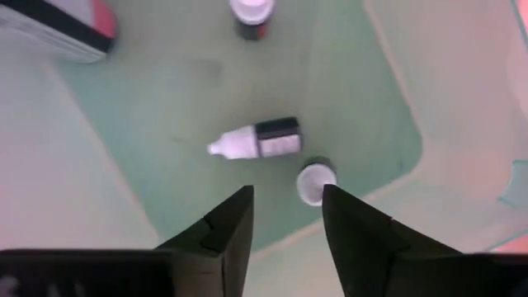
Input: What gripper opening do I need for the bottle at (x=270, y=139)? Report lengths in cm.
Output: A grasp on the bottle at (x=270, y=139) requires a jaw opening of about 1.7 cm.
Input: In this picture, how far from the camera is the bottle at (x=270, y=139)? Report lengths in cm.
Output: The camera is separated from the bottle at (x=270, y=139) by 13.5 cm.
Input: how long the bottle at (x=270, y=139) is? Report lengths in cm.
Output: The longest side of the bottle at (x=270, y=139) is approximately 5.2 cm.
